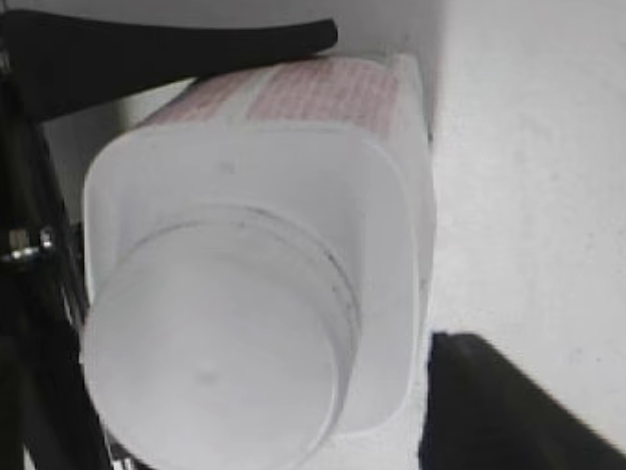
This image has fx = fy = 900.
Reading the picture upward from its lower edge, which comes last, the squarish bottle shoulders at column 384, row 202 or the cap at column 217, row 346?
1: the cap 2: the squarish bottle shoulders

2

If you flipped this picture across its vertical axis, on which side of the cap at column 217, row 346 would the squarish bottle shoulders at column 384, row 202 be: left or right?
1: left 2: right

1

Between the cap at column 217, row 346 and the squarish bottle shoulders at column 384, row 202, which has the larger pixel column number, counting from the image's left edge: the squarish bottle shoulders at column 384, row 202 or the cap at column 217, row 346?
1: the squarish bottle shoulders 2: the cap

1

